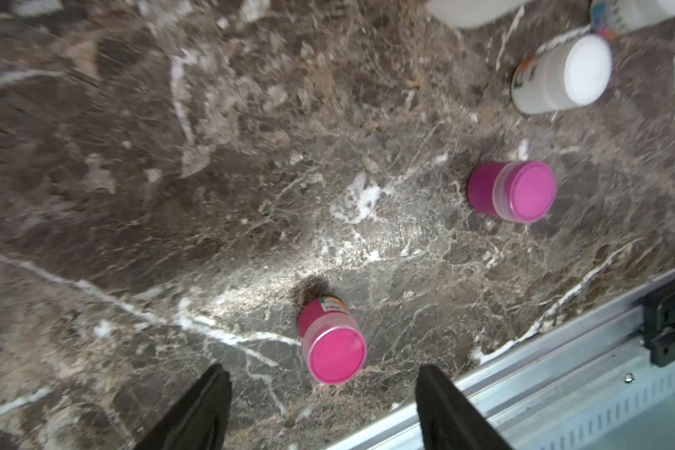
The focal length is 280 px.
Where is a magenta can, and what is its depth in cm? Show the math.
Position in the image: (334, 343)
Edge pixels: (302, 354), (358, 326)
Span in the image = sqrt((358 - 302)^2 + (354 - 326)^2) = 63 px
Actual span ≈ 3.2 cm
Depth = focal length * actual span / span in the image = 280 * 3.2 / 63 = 14.2 cm
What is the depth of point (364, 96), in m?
0.16
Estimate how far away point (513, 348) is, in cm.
22.3
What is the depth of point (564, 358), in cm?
23.7
